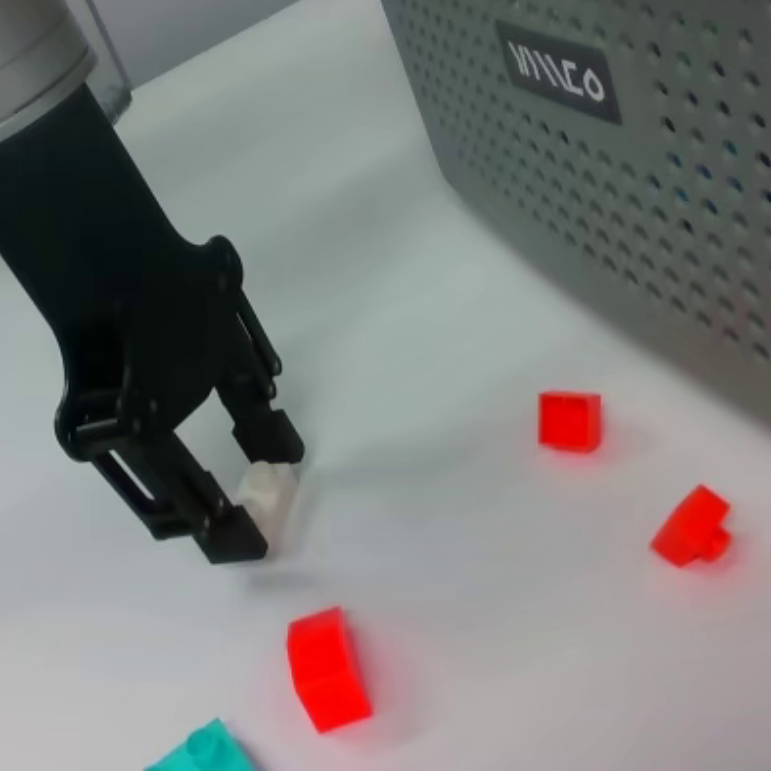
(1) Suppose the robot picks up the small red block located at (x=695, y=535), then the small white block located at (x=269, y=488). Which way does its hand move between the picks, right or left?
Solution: Left.
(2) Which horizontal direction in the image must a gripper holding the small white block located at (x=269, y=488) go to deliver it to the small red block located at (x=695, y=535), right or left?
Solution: Right.
